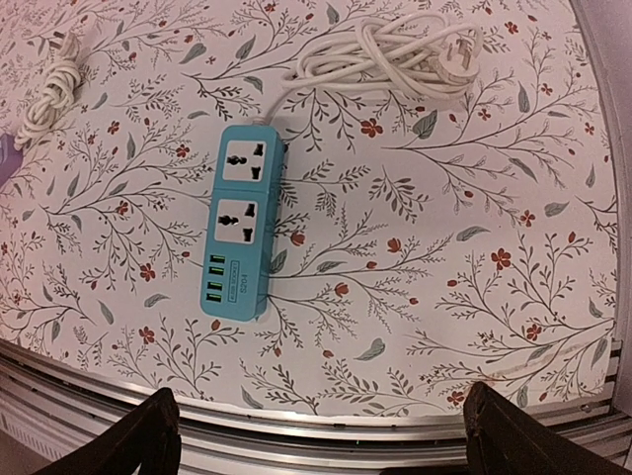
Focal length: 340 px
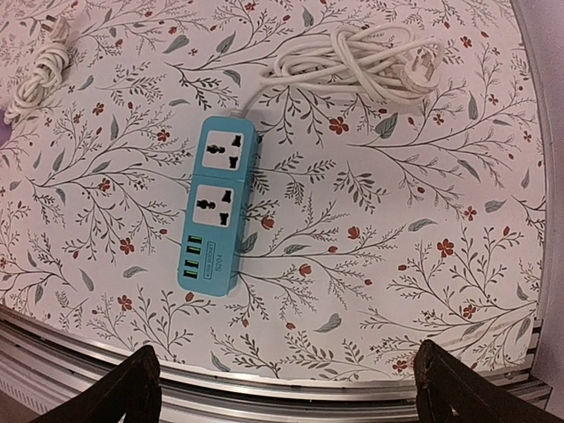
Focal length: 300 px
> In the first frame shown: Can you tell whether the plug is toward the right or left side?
right
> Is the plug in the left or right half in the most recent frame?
left
